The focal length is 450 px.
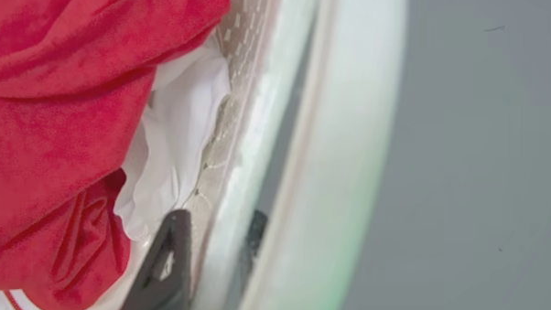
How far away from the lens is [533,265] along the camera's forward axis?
46.0 centimetres

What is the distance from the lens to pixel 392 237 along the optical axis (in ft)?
1.465

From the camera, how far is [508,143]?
482 mm

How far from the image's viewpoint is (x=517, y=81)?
49.3 centimetres

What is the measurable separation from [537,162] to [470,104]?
86mm

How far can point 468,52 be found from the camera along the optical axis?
1.618 feet

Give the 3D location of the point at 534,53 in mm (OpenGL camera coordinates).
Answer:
(257, 100, -500)

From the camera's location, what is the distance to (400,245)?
44.6 cm

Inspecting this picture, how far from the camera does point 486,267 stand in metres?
0.452

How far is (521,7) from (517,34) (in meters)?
0.028

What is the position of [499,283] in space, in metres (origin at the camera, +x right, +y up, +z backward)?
(0.211, -0.123, -0.450)

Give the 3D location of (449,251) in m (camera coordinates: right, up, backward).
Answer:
(0.165, -0.094, -0.451)

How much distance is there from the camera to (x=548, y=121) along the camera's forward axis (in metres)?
0.489

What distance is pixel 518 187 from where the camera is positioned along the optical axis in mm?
474
